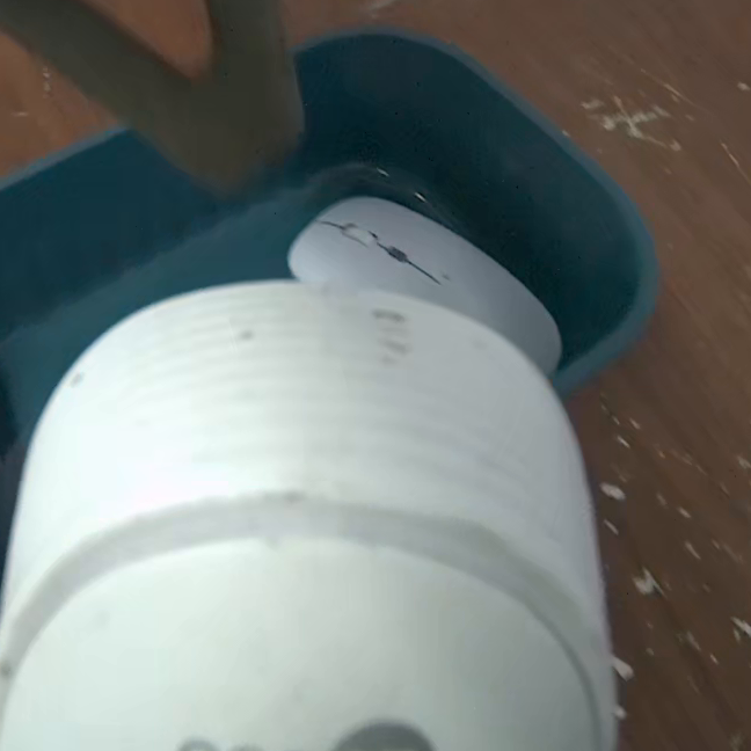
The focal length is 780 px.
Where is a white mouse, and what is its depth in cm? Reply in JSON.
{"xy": [370, 246], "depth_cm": 29.7}
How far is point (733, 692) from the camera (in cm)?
24.6
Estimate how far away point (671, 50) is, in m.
0.403
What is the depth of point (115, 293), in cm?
31.4
